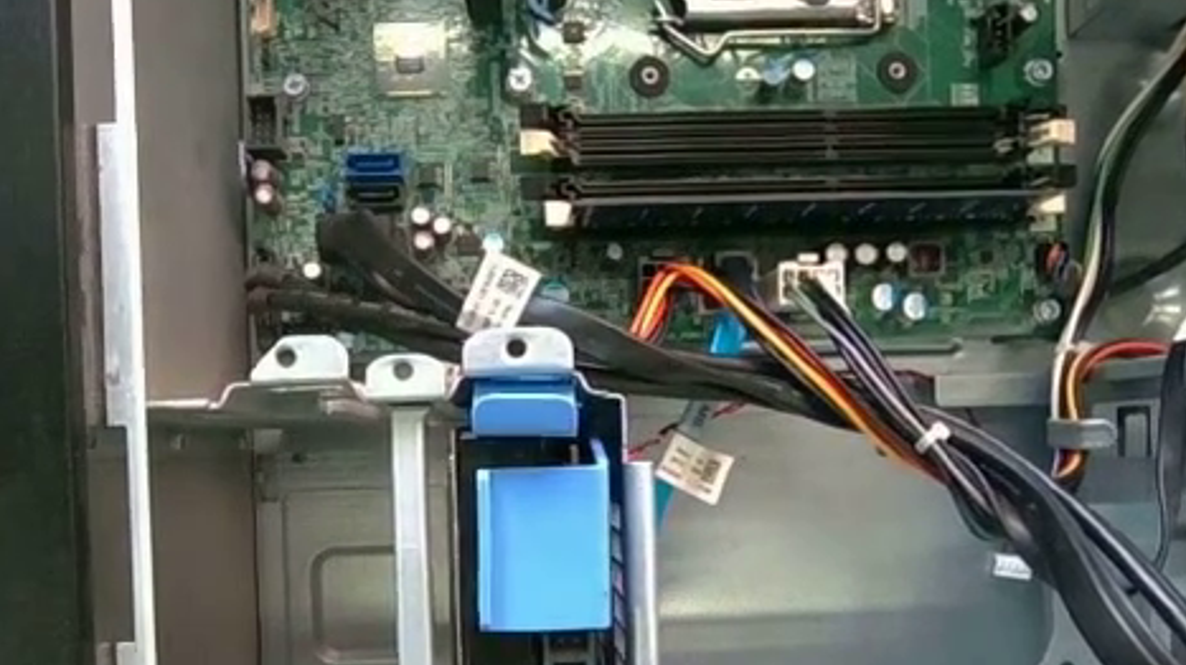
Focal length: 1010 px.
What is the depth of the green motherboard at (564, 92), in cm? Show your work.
Actual size: about 24.4 cm
Opposite edges: (247, 92), (1057, 92)
Apparent size = 1057 - 247 = 810 px
Distance = focal length * actual size / apparent size = 1010 * 24.4 / 810 = 30.4 cm
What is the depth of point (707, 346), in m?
0.291
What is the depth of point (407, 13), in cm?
29.7
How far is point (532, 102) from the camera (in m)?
0.297
